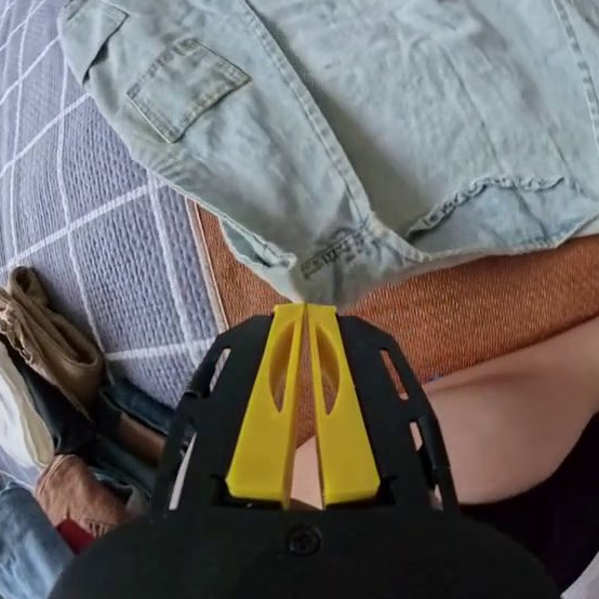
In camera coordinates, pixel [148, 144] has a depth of 36.5 cm.
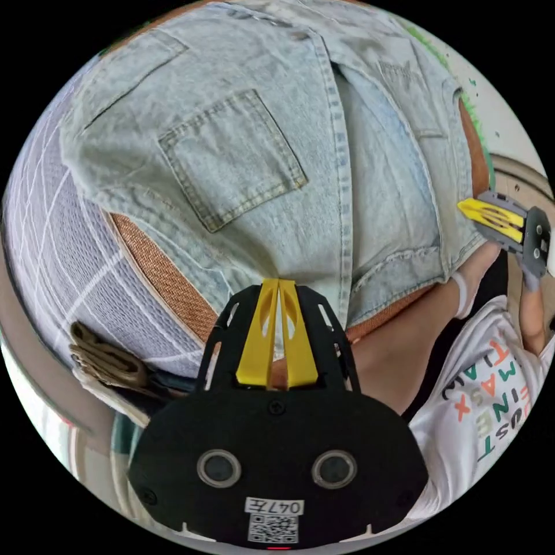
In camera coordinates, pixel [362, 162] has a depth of 15.5 cm.
